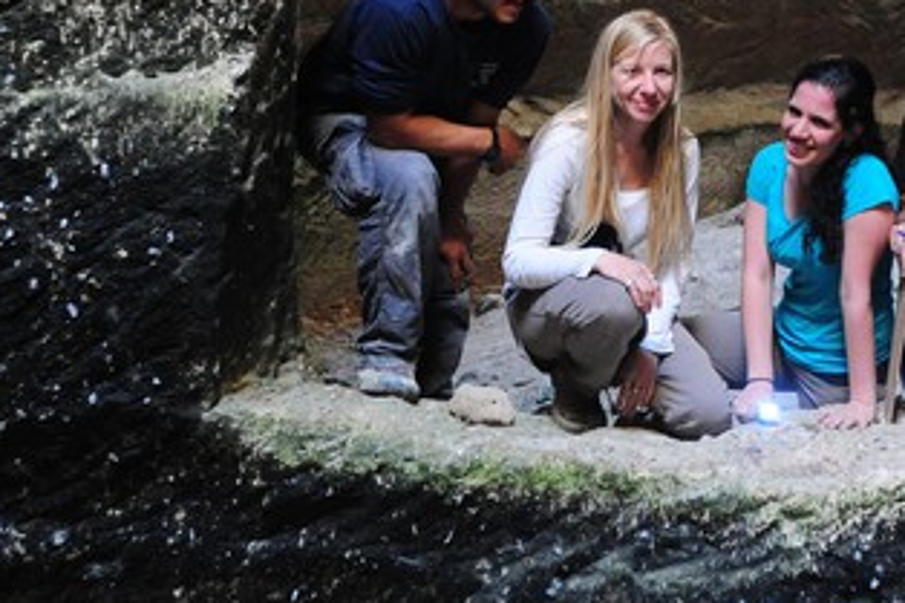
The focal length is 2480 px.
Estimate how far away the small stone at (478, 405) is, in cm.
335.7
